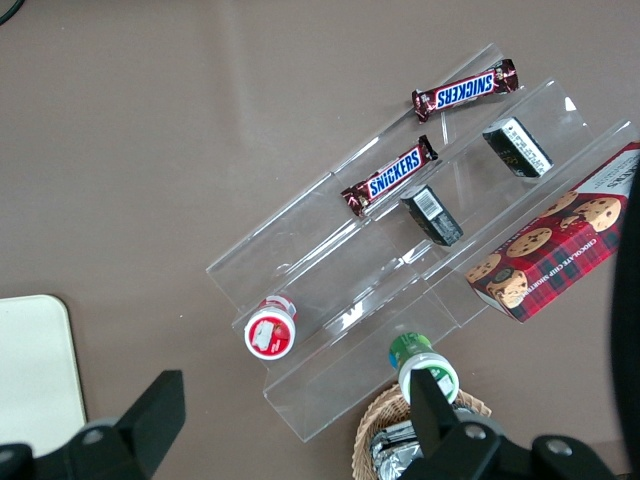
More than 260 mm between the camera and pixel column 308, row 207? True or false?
true
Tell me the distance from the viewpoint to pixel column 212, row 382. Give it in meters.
0.601 m
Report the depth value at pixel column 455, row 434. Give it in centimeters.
9.8 cm
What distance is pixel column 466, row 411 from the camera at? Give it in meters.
0.594 m
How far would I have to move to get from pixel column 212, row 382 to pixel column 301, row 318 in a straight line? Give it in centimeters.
16.7 cm
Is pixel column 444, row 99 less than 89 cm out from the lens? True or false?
true
